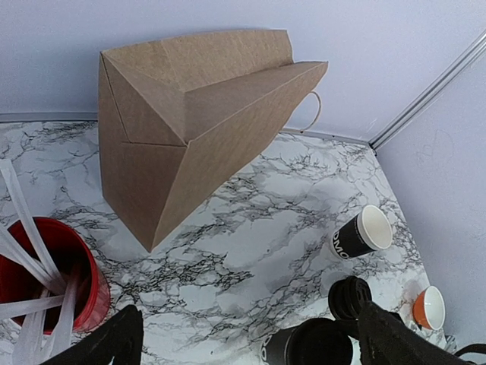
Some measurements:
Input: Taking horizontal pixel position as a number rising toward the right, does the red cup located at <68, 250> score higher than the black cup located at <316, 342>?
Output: No.
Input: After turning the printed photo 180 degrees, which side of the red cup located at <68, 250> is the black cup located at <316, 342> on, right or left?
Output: Left.
